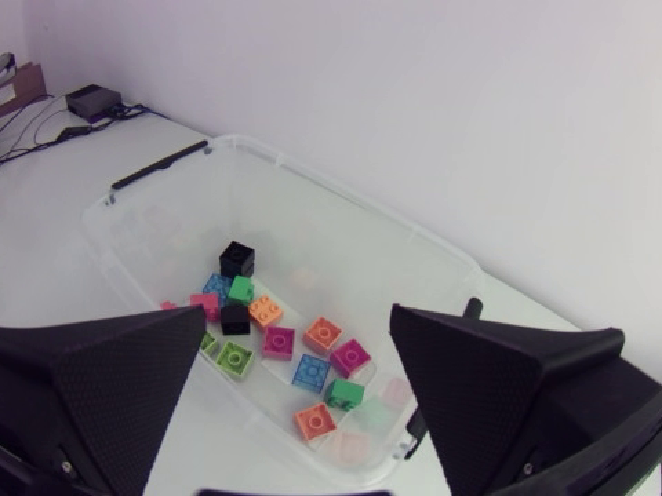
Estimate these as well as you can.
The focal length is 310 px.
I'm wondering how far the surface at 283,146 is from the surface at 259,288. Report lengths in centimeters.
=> 30.0 cm
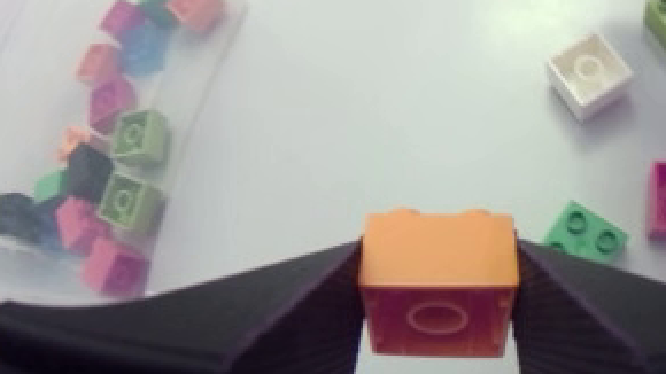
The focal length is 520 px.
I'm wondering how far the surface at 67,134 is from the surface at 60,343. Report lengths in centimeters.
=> 22.8 cm
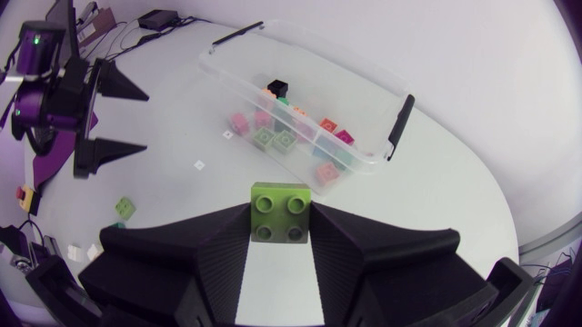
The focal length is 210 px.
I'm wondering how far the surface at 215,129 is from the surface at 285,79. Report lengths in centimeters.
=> 17.9 cm
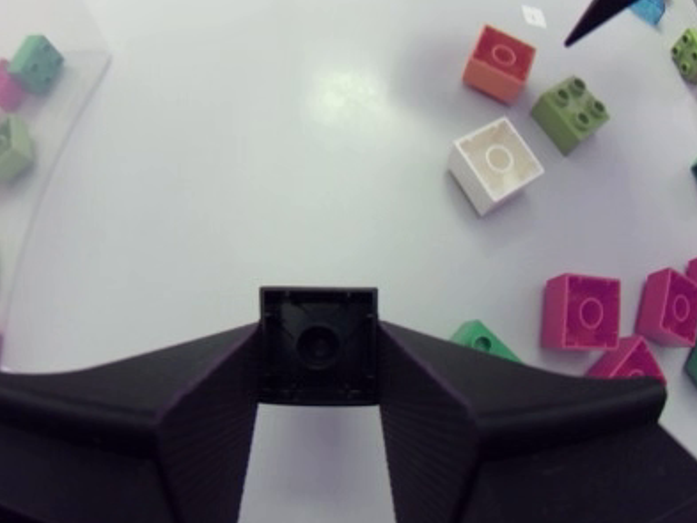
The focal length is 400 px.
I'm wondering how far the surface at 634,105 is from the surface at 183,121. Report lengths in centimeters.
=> 27.5 cm
